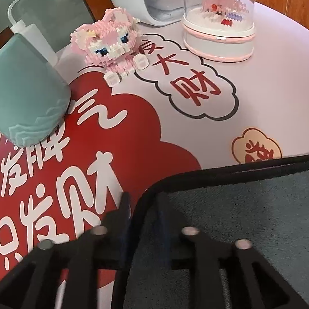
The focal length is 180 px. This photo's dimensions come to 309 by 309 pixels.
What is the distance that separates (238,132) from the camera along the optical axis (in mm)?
150

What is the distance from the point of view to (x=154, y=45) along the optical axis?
0.230 meters

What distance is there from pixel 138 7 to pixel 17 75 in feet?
0.727

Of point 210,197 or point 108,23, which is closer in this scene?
point 210,197

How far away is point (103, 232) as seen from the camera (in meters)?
0.076

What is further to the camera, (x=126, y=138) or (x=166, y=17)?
(x=166, y=17)

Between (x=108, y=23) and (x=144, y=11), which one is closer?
(x=108, y=23)

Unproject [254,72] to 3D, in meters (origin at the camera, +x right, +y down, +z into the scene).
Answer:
(0.126, -0.101, 0.176)

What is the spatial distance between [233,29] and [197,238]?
217 mm

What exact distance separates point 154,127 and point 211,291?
0.479ft

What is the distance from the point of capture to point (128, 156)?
6.33 inches

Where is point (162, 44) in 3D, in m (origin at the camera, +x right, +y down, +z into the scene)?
(0.015, -0.166, 0.229)

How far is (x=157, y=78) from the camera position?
0.646 feet

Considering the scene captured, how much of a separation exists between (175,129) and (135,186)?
65 mm

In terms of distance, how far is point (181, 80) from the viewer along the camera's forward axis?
0.619ft

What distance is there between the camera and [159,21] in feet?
0.786

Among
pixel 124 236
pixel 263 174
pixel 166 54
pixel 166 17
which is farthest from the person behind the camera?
pixel 166 17

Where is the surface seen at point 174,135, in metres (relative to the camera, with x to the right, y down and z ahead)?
(0.018, -0.017, 0.161)

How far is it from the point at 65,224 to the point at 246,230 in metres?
0.156

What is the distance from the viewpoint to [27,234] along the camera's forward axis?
0.144 m

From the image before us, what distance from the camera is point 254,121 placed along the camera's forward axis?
15.1 centimetres

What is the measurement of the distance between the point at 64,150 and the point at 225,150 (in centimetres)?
16.7

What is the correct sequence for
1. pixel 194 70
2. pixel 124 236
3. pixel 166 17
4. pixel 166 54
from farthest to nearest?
pixel 166 17 → pixel 166 54 → pixel 194 70 → pixel 124 236
